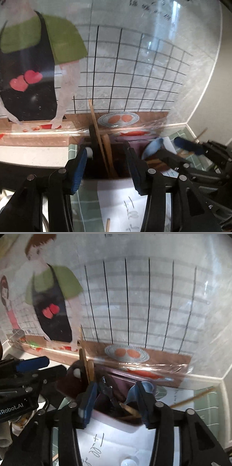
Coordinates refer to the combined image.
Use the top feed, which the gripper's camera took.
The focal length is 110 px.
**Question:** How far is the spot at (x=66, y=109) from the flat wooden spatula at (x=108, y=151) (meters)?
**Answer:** About 0.134 m

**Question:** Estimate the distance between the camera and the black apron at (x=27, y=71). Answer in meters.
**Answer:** About 0.147 m

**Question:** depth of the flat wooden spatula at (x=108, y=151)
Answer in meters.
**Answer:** About 0.206 m

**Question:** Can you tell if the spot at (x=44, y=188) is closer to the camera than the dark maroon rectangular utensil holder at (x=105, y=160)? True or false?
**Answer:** True

